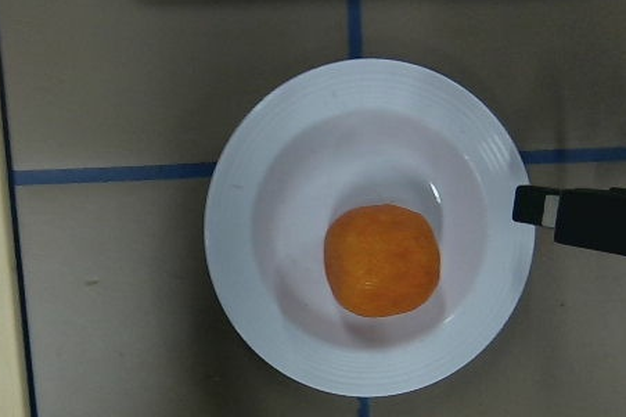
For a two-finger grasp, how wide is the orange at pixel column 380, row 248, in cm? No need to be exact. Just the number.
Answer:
7
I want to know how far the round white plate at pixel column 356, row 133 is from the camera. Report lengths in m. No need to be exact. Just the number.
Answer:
0.43
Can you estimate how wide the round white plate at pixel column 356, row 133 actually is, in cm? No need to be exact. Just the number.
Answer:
22
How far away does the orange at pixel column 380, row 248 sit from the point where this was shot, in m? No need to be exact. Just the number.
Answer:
0.40
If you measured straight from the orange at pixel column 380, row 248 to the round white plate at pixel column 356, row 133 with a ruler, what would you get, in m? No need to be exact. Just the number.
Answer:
0.09
